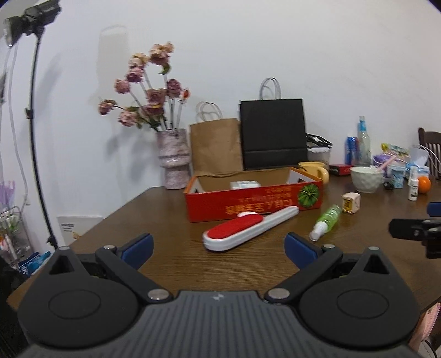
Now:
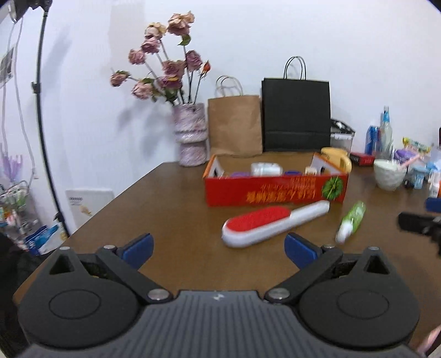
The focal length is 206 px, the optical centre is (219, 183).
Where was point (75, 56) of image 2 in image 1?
[65, 84]
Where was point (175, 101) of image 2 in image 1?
[159, 127]
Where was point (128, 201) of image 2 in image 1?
[117, 221]
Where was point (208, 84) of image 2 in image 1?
[189, 110]
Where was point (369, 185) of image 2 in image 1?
[347, 191]
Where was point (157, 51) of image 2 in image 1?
[141, 80]
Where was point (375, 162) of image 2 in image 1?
[352, 168]
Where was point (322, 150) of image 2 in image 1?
[300, 164]
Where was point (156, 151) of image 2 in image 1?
[143, 177]
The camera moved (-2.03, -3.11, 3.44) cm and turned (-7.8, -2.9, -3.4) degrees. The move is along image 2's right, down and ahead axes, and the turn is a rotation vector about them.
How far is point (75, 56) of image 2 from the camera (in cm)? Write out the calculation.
In image 1: (65, 84)
Lens distortion: too large to triangulate
Depth by eye ≈ 77.0 cm
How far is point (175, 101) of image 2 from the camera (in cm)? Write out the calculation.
In image 1: (159, 127)
Lens distortion: too large to triangulate
Depth by eye ≈ 73.6 cm
